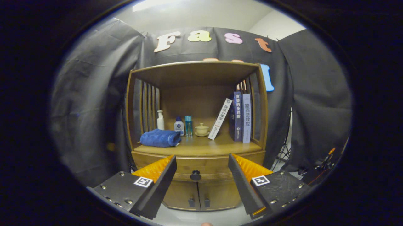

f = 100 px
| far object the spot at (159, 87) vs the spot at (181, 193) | The spot at (159, 87). |
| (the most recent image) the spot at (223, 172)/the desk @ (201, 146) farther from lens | The desk @ (201, 146). |
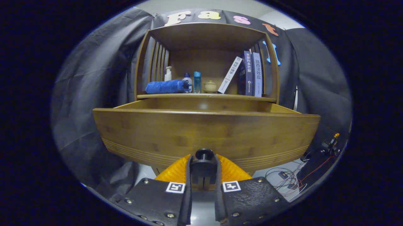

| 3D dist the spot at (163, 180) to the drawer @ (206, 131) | 4 inches. |
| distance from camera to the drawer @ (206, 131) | 6 inches. |
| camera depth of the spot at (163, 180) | 3 inches. |
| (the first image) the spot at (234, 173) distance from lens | 4 inches. |
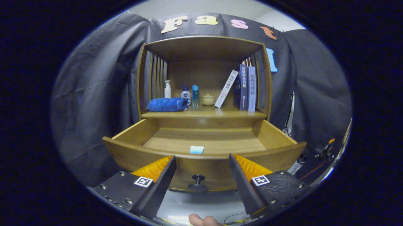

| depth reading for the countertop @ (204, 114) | 16 inches. |
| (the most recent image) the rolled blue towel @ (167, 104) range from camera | 16 inches. |
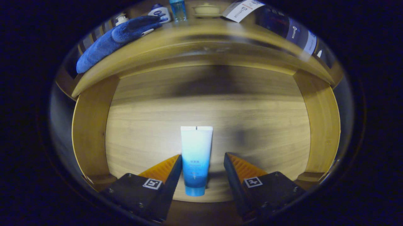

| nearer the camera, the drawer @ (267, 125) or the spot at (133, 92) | The drawer @ (267, 125). |
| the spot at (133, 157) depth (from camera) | 6 inches. |
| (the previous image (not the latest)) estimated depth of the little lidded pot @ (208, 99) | 23 inches. |
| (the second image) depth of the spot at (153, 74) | 16 inches. |
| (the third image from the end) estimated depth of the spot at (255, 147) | 6 inches. |
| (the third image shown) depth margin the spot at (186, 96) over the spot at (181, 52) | 6 inches. |
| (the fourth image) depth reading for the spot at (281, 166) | 5 inches. |
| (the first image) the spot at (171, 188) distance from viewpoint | 13 inches. |
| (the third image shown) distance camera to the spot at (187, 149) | 14 inches. |
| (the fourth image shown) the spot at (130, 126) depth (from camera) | 6 inches. |
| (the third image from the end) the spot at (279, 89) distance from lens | 12 inches. |
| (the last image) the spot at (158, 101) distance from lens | 7 inches. |
